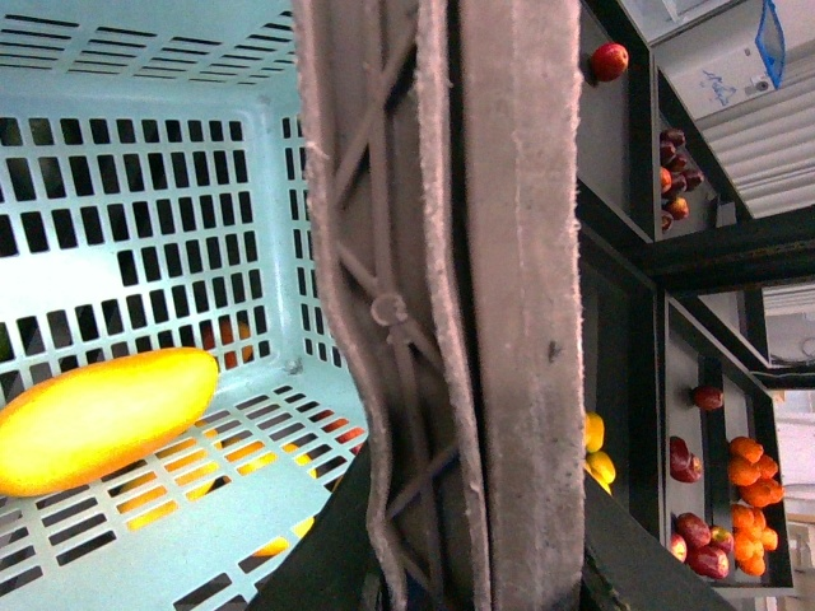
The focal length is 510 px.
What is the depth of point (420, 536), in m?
0.071
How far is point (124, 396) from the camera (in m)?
0.267
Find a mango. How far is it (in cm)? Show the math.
Position in the image: (102, 418)
Edge pixels: (87, 366), (121, 467)
Size in pixels = sqrt((121 - 87)**2 + (467 - 366)**2) = 107 px
Real size ~ 5.8 cm
Depth = focal length * real size / size in pixels = 510 * 5.8 / 107 = 27.6 cm
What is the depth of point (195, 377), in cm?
29.5
